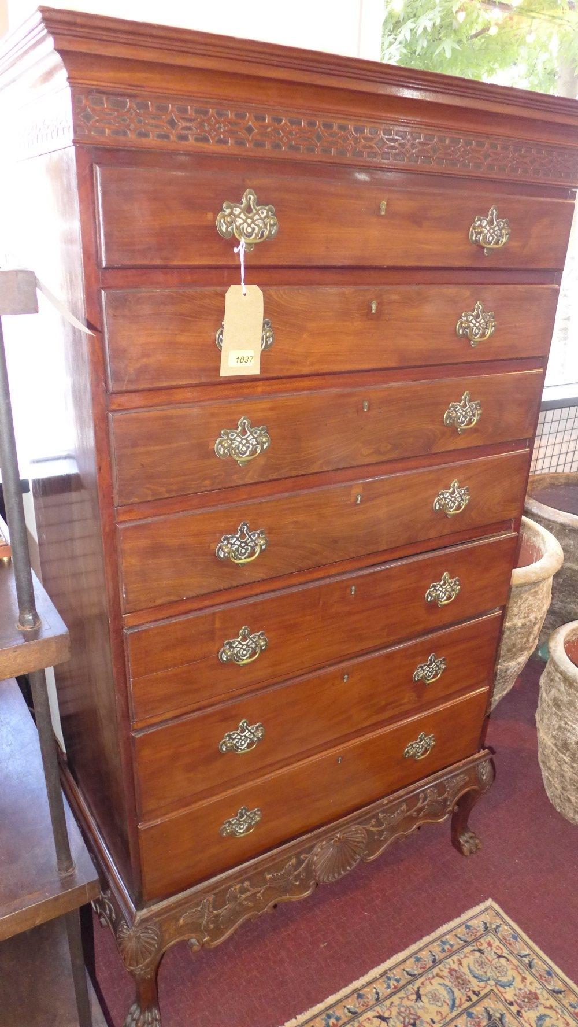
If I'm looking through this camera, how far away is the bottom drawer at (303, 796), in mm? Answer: Approximately 1788mm
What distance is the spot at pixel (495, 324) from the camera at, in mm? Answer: Approximately 1654mm
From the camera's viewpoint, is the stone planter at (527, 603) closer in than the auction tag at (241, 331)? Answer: No
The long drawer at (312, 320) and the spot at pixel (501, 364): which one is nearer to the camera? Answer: The long drawer at (312, 320)
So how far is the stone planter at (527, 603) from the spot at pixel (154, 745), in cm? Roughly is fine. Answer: Approximately 114cm
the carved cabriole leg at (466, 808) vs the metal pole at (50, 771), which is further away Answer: The carved cabriole leg
